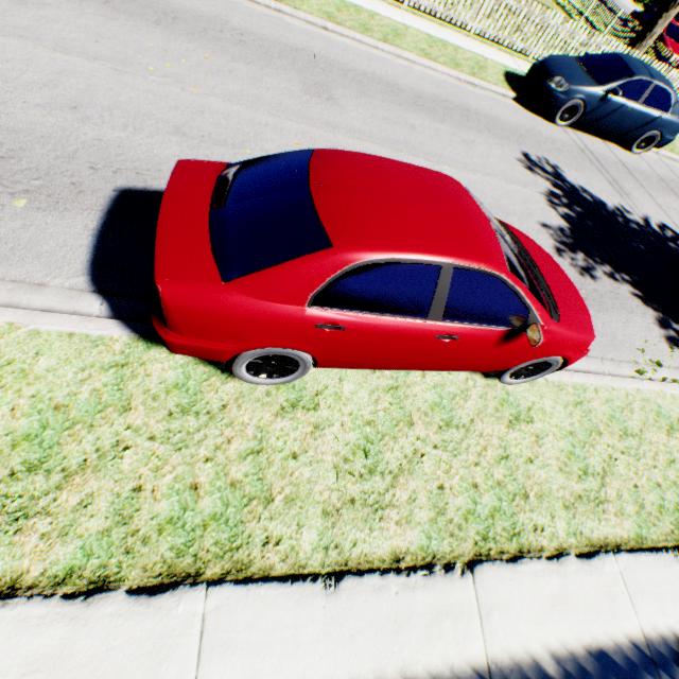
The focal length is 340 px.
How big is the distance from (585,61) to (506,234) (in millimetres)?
10198

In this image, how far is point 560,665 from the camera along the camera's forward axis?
290cm

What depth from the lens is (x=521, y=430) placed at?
3.98 meters

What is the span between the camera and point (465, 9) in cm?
1107

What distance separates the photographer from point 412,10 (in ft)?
36.2

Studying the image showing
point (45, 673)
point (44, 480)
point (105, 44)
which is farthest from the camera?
point (105, 44)

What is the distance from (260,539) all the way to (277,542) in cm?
14

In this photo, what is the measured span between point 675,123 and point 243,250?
13955 millimetres

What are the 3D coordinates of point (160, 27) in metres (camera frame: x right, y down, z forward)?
(-3.20, -5.60, 6.09)

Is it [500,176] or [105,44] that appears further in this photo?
[500,176]

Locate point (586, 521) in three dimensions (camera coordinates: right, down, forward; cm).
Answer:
(265, 195, 364)

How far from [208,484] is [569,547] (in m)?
3.58

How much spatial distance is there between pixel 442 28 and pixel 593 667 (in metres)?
15.0

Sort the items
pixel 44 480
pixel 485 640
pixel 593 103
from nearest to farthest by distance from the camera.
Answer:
1. pixel 44 480
2. pixel 485 640
3. pixel 593 103

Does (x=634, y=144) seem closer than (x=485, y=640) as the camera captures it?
No

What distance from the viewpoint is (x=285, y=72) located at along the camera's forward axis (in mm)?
6625

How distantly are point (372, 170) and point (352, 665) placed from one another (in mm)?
3885

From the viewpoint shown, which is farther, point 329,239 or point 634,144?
point 634,144

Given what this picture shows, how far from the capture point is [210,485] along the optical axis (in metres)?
2.77

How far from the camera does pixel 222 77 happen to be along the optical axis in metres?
5.88

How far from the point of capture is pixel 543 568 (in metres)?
3.27

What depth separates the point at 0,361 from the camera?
9.05 feet

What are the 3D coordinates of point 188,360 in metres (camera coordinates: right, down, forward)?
(-1.43, 0.20, 3.22)
